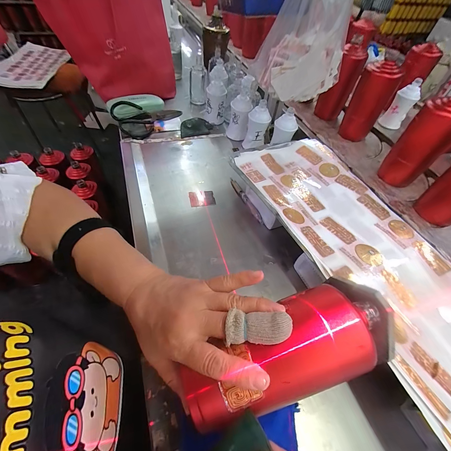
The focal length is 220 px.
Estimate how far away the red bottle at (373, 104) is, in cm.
58.3
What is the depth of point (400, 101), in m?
0.592
